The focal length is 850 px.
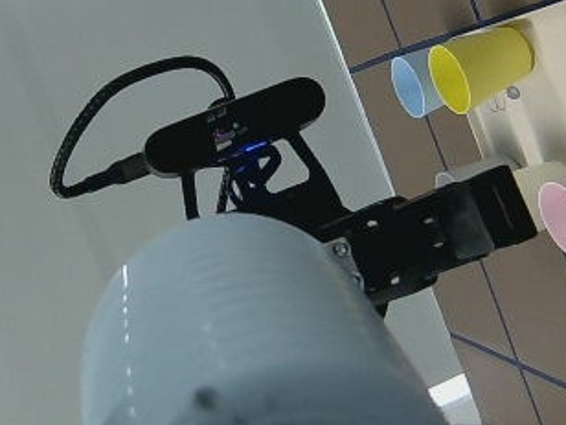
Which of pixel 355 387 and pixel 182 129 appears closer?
pixel 355 387

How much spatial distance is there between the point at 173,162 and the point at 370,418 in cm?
30.8

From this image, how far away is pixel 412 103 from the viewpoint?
1012mm

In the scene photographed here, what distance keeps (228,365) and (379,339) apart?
0.03m

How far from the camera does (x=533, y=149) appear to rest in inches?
38.11

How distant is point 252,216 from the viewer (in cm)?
20.4

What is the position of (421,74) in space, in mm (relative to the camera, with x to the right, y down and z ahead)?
(155, -155, 968)

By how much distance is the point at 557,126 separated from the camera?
0.90 m

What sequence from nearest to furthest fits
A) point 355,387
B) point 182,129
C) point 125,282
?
point 355,387, point 125,282, point 182,129

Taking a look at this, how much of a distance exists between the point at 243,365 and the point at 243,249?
5.2 centimetres

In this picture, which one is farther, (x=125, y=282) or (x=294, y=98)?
(x=294, y=98)

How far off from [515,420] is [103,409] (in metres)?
1.29

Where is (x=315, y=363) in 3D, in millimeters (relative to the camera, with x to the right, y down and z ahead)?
(5, 23, 136)

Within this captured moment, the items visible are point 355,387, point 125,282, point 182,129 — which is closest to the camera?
point 355,387

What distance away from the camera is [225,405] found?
5.09 inches

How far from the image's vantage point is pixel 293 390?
0.13 m

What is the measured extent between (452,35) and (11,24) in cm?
153.2

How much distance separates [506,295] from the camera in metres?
1.21

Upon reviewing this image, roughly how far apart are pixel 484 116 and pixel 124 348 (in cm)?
92.5

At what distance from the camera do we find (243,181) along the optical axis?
16.52 inches

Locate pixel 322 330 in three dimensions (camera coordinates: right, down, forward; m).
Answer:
(0.007, 0.020, 0.149)

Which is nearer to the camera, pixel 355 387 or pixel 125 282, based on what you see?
pixel 355 387

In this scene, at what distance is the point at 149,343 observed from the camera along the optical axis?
0.522 ft
